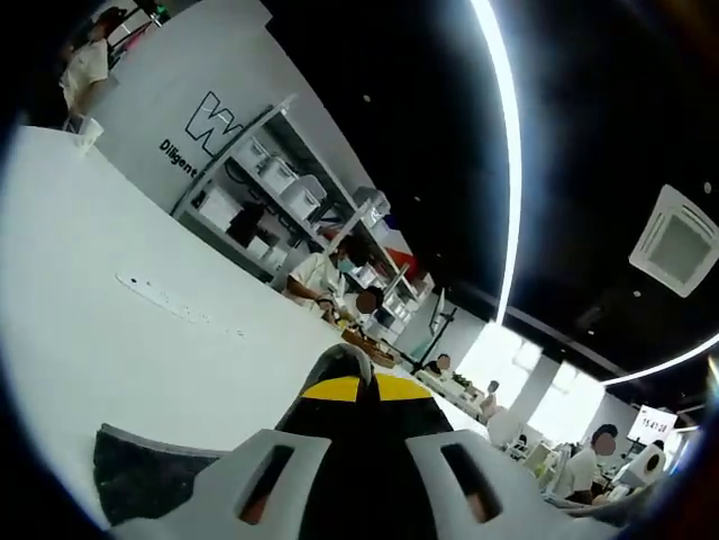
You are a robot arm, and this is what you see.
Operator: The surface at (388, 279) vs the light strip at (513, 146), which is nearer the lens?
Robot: the light strip at (513, 146)
